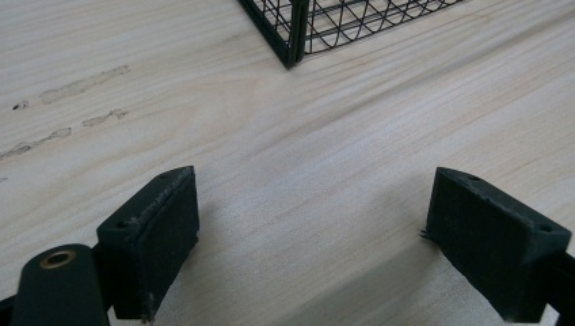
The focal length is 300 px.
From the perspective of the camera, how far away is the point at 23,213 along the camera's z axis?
0.474 ft

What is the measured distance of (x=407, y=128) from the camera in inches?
7.04

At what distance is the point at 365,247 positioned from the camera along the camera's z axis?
14.3 cm

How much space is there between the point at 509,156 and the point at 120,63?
253mm

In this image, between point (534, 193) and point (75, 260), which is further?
point (534, 193)

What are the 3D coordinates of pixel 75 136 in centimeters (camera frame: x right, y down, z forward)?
(-12.2, -1.5, 16.8)

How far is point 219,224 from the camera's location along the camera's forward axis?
146mm

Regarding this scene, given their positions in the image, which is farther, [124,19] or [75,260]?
[124,19]

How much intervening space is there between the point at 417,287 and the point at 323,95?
0.394 feet

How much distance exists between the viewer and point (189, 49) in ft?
0.678

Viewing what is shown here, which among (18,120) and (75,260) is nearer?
(75,260)

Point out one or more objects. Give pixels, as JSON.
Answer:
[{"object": "wire basket", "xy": [292, 34]}]

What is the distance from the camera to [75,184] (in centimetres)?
15.3

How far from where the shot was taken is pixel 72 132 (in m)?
0.170

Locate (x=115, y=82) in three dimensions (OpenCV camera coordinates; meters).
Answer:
(-0.112, -0.053, 0.190)

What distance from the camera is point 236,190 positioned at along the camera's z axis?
15.5 cm

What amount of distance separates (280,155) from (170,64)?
0.103m

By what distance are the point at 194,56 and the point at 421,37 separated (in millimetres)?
168
